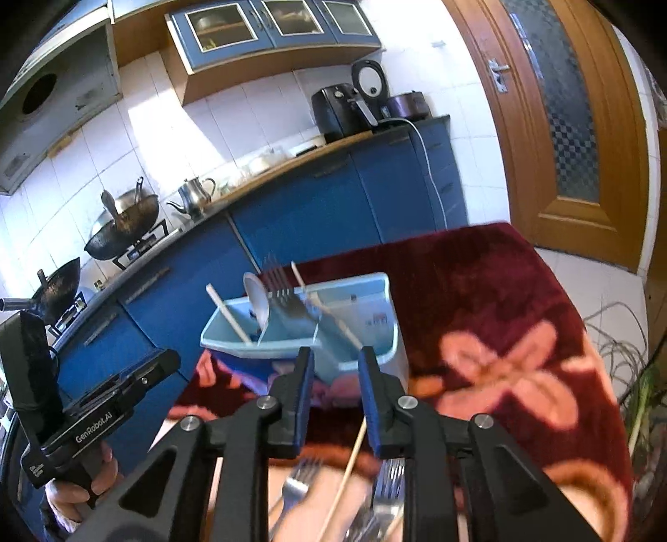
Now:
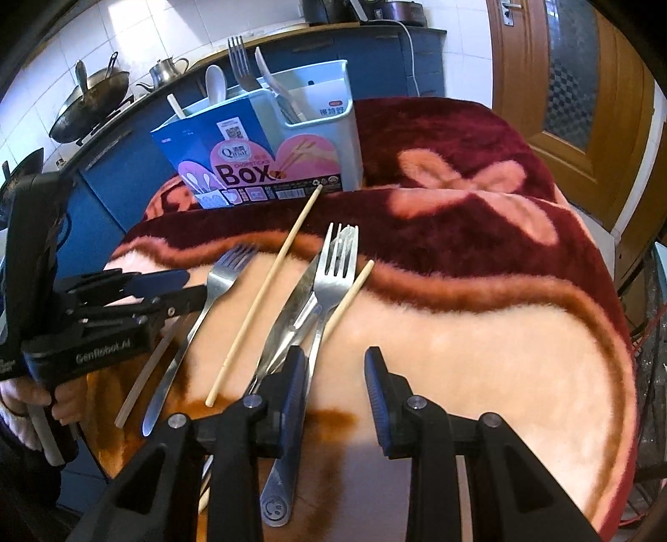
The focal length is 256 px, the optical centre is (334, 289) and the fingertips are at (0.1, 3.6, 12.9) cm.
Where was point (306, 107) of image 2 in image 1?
[351, 322]
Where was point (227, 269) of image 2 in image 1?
[300, 482]
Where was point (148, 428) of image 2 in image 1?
out of view
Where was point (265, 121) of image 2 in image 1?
[319, 360]
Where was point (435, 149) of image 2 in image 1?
[472, 329]
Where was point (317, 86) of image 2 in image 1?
[361, 302]
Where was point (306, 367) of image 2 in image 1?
out of view
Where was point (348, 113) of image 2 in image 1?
[397, 345]
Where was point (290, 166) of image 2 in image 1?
[344, 392]
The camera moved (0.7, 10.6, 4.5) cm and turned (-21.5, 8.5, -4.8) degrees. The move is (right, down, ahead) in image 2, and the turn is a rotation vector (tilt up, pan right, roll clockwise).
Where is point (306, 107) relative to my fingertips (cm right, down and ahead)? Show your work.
Match in image 1: (351, 322)
Lens distortion: too large to triangulate
Estimated depth ≈ 19.1 cm
Right of the camera ≈ -2.6 cm
Down from the camera ≈ -16.8 cm
Offset = (right, down, depth) − fingertips = (-2.6, -16.8, 19.1) − (0.1, 3.6, 12.9) = (-2.7, -20.4, 6.2) cm
Is that point where the fingertips would close? no
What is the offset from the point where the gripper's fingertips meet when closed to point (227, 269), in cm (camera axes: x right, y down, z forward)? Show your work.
Match in image 1: (300, 482)
Lens distortion: too large to triangulate
Estimated depth ≈ 17.4 cm
Right of the camera ≈ -7.7 cm
Down from the camera ≈ -1.4 cm
Offset = (right, down, depth) − fingertips = (-7.7, -1.4, 17.4) − (0.1, 3.6, 12.9) = (-7.8, -5.0, 4.5) cm
Is that point where the fingertips would close? no
